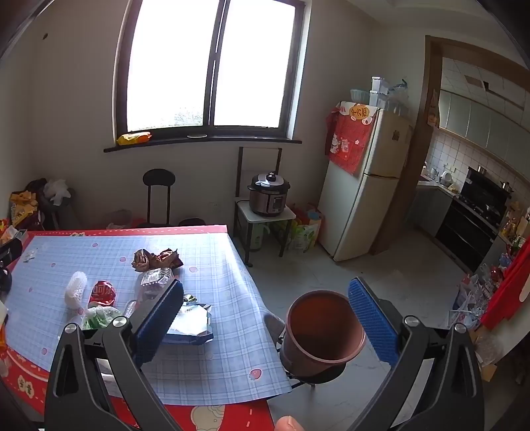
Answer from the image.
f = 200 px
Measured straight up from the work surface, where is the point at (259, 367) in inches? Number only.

1.3

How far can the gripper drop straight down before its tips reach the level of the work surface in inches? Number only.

15.3

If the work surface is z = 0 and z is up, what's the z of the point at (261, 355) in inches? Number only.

1.4

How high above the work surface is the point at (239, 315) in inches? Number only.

0.7

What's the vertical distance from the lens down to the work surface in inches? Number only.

19.2

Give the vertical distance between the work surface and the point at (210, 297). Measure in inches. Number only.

0.0

